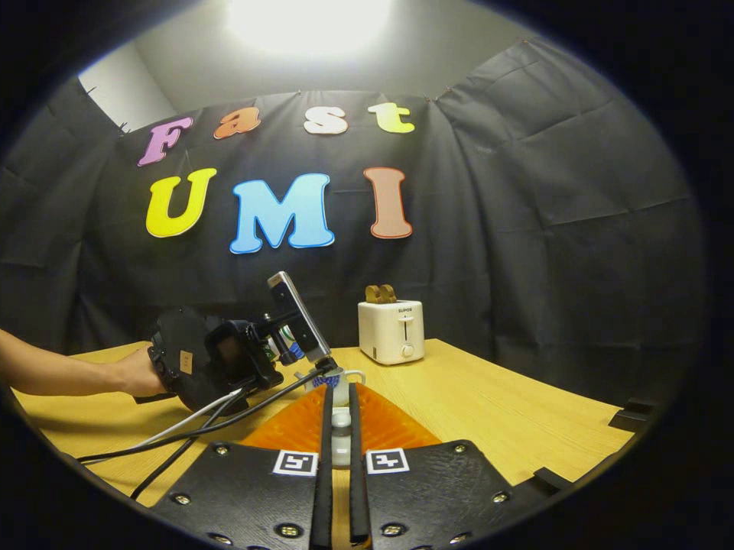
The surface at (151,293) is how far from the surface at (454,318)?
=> Approx. 111.4cm.
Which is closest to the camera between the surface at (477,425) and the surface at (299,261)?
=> The surface at (477,425).
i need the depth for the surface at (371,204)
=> Approx. 84.3cm.
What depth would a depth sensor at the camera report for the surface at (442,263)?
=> Approx. 82.3cm.
